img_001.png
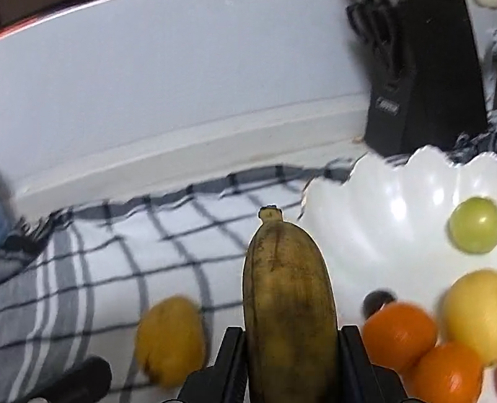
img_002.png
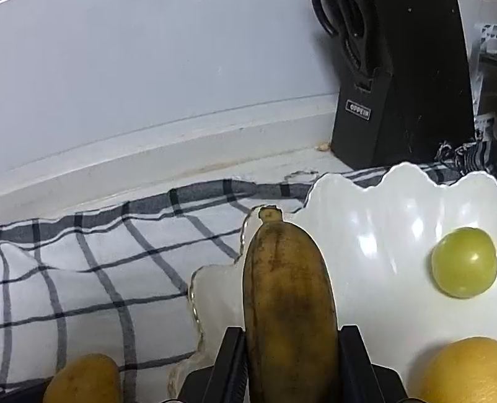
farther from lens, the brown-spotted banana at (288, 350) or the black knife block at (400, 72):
the black knife block
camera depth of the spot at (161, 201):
377 millimeters
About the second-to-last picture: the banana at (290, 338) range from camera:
97 millimeters
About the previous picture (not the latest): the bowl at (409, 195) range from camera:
322 millimeters
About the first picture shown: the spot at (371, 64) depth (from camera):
455 millimeters
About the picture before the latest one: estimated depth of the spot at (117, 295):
324 millimeters
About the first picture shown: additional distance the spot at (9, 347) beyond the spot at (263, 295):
170 millimeters
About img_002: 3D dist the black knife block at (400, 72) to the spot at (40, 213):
412 millimeters
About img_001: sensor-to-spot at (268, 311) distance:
105 millimeters
